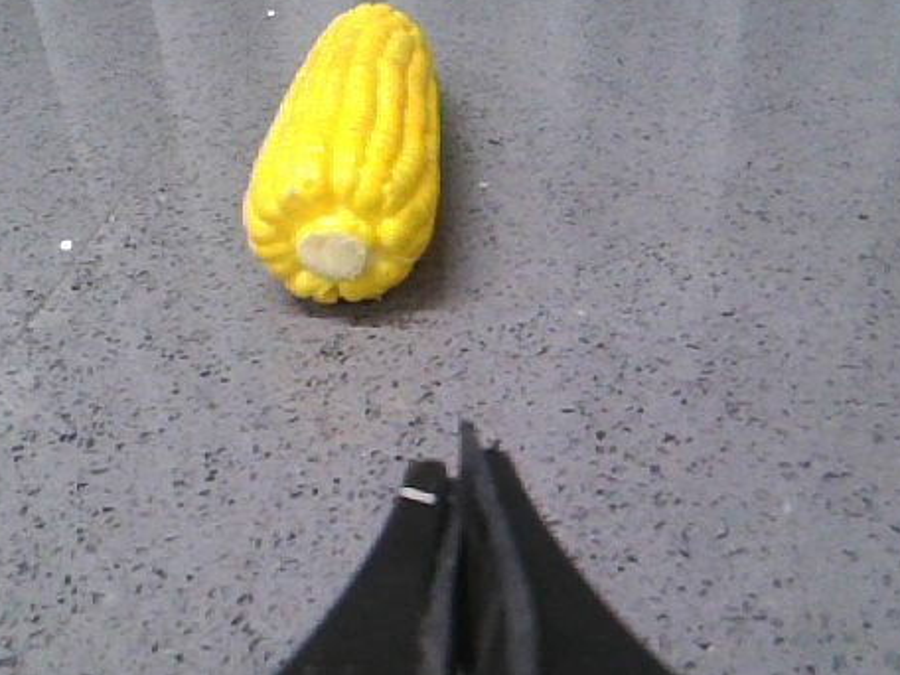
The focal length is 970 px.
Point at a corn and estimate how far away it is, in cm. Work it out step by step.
Position in the image: (348, 156)
Edges: (259, 152), (441, 152)
Size in the image = 441 - 259 = 182 px
True size ≈ 5.0 cm
Depth = focal length · true size / size in the image = 970 · 5.0 / 182 = 26.6 cm
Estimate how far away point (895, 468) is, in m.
0.20
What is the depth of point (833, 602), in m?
0.18
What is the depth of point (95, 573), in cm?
18.8
